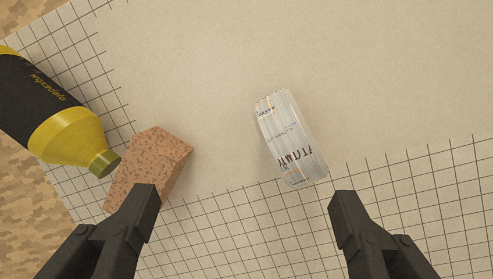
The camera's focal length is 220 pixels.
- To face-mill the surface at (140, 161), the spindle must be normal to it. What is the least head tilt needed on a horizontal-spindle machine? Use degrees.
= 90
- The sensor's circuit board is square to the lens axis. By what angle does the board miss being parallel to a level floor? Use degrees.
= 17
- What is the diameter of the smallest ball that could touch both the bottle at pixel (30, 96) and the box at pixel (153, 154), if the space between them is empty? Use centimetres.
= 1.2
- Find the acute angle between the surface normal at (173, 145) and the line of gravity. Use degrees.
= 90
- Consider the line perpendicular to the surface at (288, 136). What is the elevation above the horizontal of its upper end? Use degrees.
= 73
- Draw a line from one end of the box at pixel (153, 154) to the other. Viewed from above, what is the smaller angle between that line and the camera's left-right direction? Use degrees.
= 60
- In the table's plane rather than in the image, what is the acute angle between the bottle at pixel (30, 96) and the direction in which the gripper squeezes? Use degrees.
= 38
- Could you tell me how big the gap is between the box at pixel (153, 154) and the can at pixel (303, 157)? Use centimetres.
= 8.8
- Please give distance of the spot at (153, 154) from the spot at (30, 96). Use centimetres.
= 12.5
